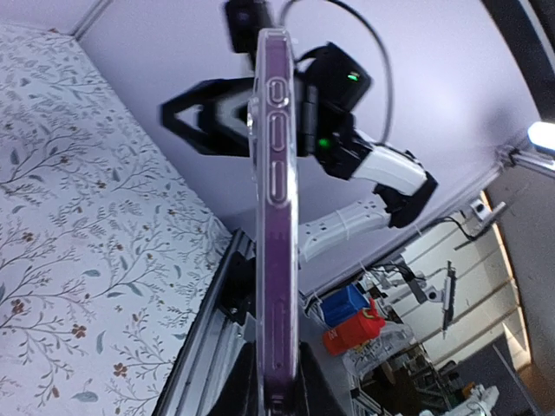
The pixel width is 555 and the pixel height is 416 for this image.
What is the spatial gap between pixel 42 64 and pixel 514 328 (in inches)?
268.60

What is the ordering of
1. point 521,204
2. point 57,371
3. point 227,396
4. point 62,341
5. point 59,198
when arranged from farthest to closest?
point 521,204 > point 59,198 > point 62,341 > point 57,371 > point 227,396

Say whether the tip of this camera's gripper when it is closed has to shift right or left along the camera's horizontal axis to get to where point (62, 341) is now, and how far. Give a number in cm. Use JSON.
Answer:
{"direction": "left", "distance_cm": 21.7}

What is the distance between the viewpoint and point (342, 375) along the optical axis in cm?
71.3

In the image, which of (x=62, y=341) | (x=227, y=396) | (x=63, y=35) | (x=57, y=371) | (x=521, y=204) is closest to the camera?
(x=227, y=396)

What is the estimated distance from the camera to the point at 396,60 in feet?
2.020

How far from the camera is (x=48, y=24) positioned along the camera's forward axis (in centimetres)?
49.2

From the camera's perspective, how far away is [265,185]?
7.8cm

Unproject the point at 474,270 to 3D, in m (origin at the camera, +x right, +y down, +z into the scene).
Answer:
(3.239, 1.077, 3.974)

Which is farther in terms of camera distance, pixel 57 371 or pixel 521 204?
pixel 521 204

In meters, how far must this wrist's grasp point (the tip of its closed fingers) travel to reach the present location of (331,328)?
0.768

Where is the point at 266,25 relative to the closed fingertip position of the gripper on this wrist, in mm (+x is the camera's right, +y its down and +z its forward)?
(-7, -196, 116)

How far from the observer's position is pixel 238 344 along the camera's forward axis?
468 millimetres

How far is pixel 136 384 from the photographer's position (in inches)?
10.52

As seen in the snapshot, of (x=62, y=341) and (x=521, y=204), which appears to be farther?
(x=521, y=204)

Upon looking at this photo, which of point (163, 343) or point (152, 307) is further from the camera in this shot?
point (152, 307)

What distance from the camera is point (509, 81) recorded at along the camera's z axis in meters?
0.598

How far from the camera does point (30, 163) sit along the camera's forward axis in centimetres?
30.9

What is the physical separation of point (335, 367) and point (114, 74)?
0.976 m

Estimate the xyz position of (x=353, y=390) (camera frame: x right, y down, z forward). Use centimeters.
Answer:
(21.5, 51.0, 68.4)

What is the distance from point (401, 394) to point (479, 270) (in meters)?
2.978

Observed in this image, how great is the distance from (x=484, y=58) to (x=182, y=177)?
2.828 ft

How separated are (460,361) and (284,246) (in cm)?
395.2

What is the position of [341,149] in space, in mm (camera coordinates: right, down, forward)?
(77, -64, 335)

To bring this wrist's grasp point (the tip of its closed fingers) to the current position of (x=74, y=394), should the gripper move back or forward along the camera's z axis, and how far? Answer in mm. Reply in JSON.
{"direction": "forward", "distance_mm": 104}

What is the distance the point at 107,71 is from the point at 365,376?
2513mm

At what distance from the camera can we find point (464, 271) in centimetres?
400.3
